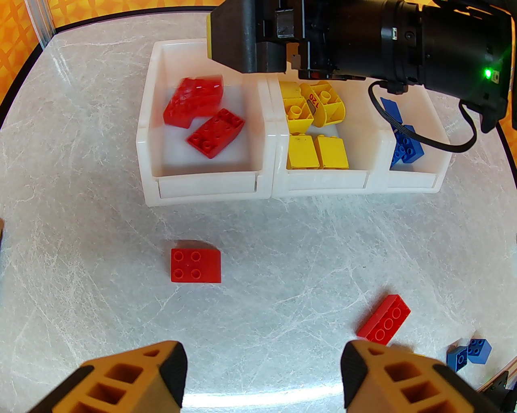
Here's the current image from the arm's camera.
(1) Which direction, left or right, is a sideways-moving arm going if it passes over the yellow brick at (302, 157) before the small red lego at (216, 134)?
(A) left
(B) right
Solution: A
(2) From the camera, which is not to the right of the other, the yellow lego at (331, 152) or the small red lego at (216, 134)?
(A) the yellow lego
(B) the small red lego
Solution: B
